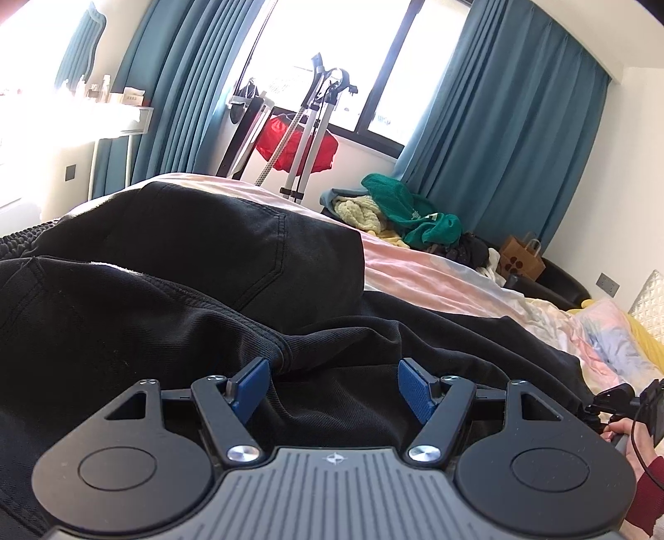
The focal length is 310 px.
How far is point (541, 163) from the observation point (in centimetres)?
167.7

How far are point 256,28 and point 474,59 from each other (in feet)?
4.380

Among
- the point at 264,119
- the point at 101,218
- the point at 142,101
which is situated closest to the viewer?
the point at 101,218

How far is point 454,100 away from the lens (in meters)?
1.477

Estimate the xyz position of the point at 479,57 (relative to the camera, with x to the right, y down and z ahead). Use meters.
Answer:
(0.866, -1.406, 1.342)

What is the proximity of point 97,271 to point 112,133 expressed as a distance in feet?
4.932

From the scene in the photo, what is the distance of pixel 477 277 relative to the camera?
0.753m

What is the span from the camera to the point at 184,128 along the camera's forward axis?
148.9cm

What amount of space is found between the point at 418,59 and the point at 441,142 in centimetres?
62.1

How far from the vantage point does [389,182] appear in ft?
5.242

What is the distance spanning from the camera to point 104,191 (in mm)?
1573

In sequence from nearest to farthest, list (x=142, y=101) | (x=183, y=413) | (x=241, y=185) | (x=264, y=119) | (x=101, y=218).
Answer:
(x=183, y=413) → (x=101, y=218) → (x=241, y=185) → (x=264, y=119) → (x=142, y=101)

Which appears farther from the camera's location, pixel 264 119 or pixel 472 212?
pixel 472 212

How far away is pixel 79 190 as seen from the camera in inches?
55.02

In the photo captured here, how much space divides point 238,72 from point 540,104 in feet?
6.471

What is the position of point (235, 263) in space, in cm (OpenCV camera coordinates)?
(-9.9, -2.6, 29.0)

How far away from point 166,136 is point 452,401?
2.042 m

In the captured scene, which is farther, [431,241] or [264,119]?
[431,241]

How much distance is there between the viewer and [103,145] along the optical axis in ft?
4.645

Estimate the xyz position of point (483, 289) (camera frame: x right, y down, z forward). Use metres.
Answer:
(0.372, -0.001, 0.728)

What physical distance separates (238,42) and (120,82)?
816 mm

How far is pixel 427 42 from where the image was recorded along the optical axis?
1478 millimetres

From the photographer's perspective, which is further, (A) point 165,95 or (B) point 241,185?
(A) point 165,95
